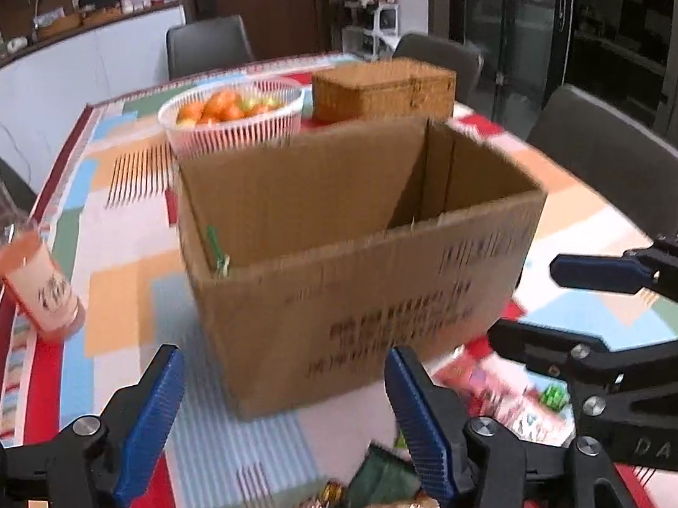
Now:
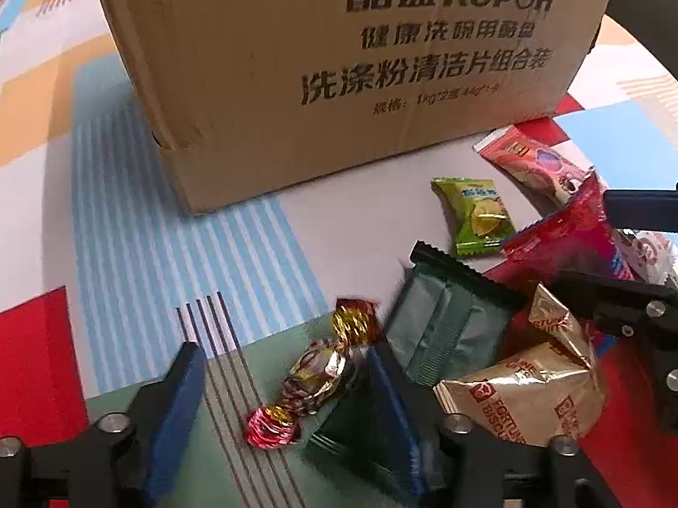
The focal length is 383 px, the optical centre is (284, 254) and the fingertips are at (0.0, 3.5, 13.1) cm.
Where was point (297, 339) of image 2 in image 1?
[301, 493]
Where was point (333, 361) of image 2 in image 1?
[318, 504]
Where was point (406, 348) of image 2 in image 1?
[359, 499]
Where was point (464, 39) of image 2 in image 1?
[404, 327]
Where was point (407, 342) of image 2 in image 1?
[359, 496]
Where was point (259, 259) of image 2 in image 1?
[283, 447]
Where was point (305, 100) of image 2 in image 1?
[309, 375]
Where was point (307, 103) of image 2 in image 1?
[310, 376]
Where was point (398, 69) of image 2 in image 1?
[362, 350]
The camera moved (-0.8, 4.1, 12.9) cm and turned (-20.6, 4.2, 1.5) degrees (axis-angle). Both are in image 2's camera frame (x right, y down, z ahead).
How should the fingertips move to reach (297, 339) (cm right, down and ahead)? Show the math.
Match in image 1: (301, 493)
Lens distortion: too large to triangulate
Estimated depth ≈ 14.2 cm
Right of the camera = (x − centre x) × depth / focal length = (297 − 284) × 14.2 / 383 = 0.5 cm
Down from the camera = (y − centre y) × depth / focal length = (339 − 254) × 14.2 / 383 = 3.2 cm
From the fingertips = (right, down, depth) − fingertips = (0.5, 3.2, 14.2) − (0.0, 3.5, 13.1) = (0.5, -0.3, 1.1) cm
If I closed now, would that point be between the fingertips? maybe
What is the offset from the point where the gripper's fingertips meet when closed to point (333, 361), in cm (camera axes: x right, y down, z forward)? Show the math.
Match in image 1: (318, 504)
Lens distortion: too large to triangulate
Estimated depth ≈ 12.1 cm
Right of the camera = (x − centre x) × depth / focal length = (333 − 284) × 12.1 / 383 = 1.5 cm
Down from the camera = (y − centre y) × depth / focal length = (361 − 254) × 12.1 / 383 = 3.4 cm
From the fingertips = (right, down, depth) − fingertips = (1.5, 3.4, 12.1) − (0.0, 3.5, 13.1) = (1.5, -0.1, -1.0) cm
If I closed now, would that point be between the fingertips? yes
